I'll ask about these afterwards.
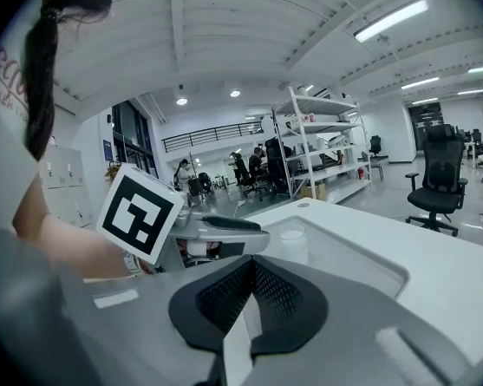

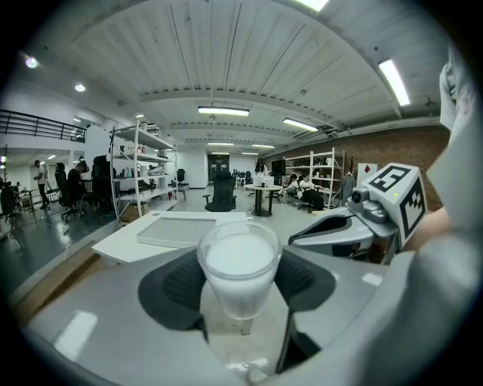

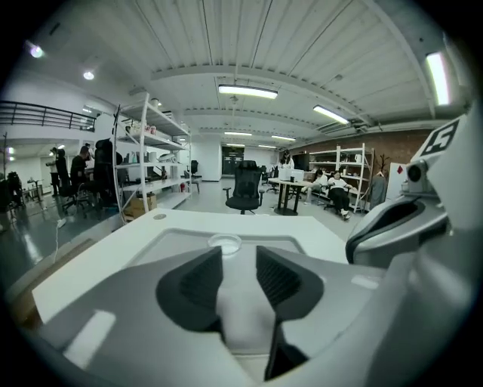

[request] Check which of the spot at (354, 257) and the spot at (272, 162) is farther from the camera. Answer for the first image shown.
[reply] the spot at (272, 162)
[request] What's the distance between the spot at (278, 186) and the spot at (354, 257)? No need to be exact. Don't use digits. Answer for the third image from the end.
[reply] two hundred forty-two centimetres
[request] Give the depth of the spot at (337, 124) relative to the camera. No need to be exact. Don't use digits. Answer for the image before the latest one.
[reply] two hundred forty-five centimetres
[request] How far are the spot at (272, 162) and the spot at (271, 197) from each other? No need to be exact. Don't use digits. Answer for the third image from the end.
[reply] seventy centimetres
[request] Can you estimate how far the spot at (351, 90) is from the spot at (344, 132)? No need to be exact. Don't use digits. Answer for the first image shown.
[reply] one hundred sixty-six centimetres
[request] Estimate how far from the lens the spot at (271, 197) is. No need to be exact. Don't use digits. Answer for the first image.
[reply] two hundred fifty-nine centimetres
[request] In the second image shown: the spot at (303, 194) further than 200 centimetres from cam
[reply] yep
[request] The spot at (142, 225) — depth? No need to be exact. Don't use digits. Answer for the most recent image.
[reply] thirty-three centimetres
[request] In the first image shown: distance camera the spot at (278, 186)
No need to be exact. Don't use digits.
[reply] two hundred fifty-two centimetres
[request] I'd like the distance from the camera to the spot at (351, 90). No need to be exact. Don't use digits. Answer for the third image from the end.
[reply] two hundred thirty-six centimetres
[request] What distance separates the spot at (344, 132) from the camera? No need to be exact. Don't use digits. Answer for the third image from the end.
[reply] two hundred thirty centimetres
